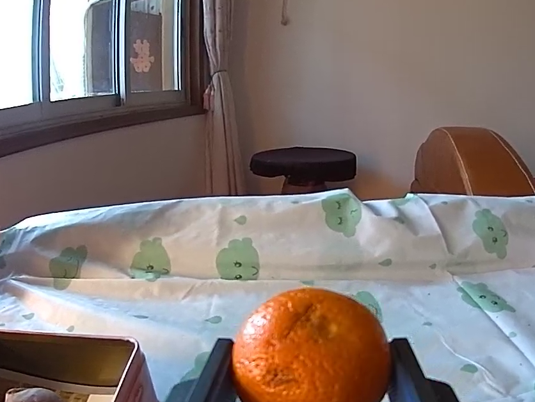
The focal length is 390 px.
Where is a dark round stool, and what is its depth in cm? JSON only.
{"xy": [306, 167], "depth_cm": 199.8}
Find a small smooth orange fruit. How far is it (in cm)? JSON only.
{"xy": [310, 352], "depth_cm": 9.6}
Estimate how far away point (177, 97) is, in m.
2.052
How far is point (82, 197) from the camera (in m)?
1.352
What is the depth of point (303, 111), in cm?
243.9
